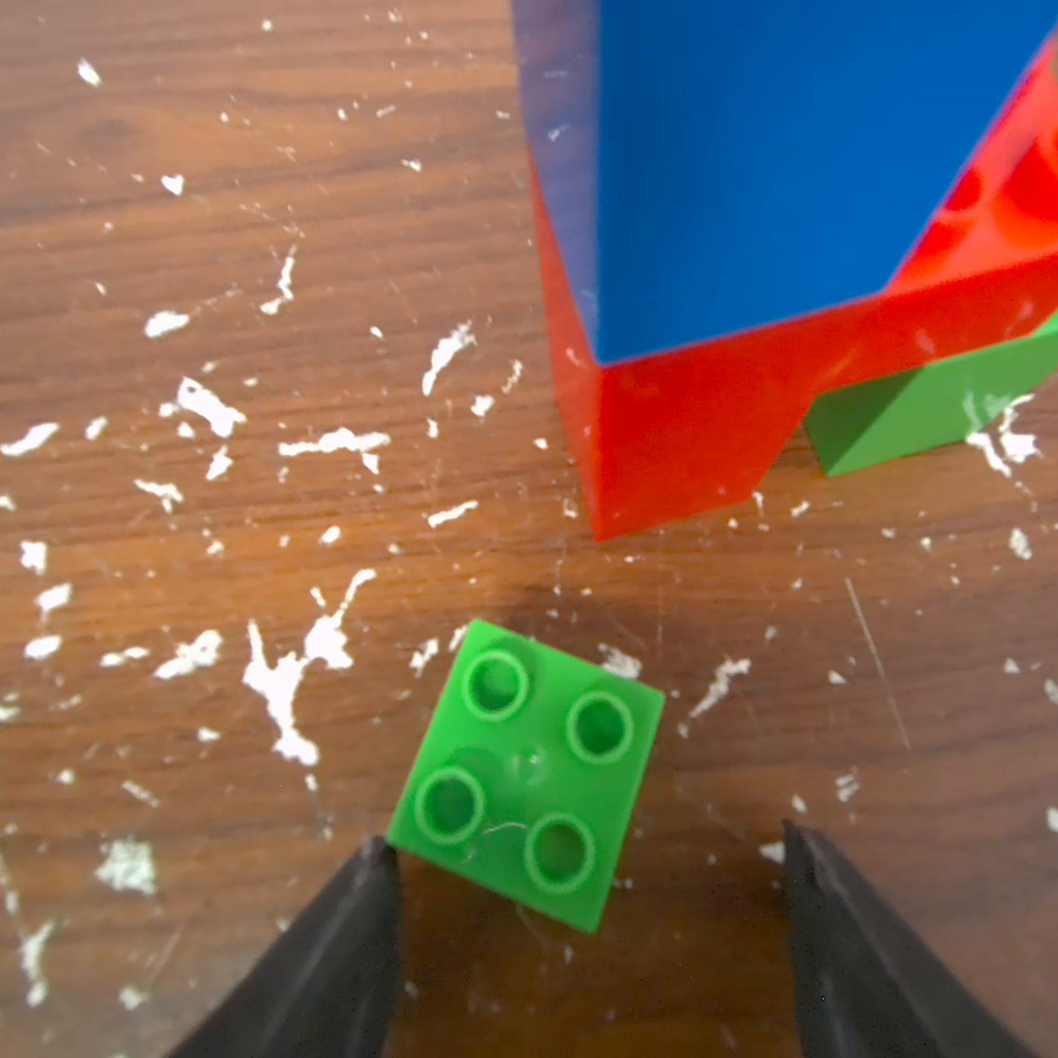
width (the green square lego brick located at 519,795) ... 3.0 centimetres
